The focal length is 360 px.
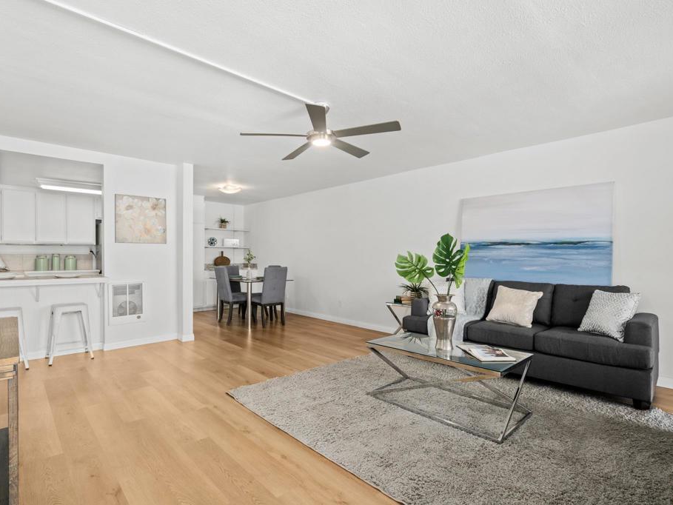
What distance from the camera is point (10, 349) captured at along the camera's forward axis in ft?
4.61

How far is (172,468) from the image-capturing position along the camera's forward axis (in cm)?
203

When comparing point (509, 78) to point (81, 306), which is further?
point (81, 306)

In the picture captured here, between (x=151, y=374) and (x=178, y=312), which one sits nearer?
(x=151, y=374)

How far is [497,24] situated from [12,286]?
4.81 meters

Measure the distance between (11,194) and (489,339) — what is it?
22.7 ft

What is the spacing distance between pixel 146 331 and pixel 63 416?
2.35 meters

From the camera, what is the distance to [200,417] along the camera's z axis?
2.64 metres

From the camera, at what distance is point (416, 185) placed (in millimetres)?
5358

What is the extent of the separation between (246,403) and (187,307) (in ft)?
8.64

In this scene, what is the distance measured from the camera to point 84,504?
1729 mm

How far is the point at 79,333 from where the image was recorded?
446 centimetres

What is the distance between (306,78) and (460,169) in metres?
2.96

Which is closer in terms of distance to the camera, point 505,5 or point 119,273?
point 505,5

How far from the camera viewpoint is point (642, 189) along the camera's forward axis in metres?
3.49

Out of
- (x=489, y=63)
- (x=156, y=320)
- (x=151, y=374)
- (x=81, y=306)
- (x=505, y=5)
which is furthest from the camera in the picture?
(x=156, y=320)

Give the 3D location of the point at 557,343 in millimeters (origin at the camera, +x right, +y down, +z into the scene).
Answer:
(1921, 790, 3168)

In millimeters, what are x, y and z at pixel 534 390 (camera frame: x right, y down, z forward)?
(1728, 1208, 3182)

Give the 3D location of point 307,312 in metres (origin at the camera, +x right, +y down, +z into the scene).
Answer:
(-0.57, 1.18, 7.20)

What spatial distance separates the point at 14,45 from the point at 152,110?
1.05m

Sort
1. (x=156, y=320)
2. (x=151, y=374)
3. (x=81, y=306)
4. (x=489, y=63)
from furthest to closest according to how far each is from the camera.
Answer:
1. (x=156, y=320)
2. (x=81, y=306)
3. (x=151, y=374)
4. (x=489, y=63)

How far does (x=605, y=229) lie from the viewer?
366 cm

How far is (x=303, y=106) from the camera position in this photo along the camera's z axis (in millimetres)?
3063
